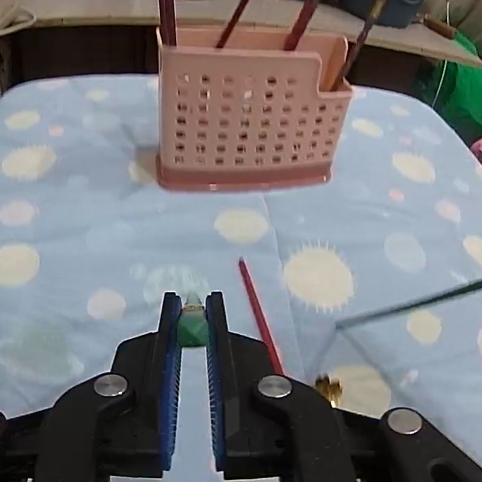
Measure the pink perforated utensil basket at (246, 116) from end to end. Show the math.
Real size ≈ 16.0 cm
Endpoints: (253, 188), (255, 27)
Size in pixels = √((255 - 253)² + (188 - 27)²) = 161 px
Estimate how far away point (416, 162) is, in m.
0.48
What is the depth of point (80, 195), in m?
0.40
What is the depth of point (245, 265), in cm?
34.5
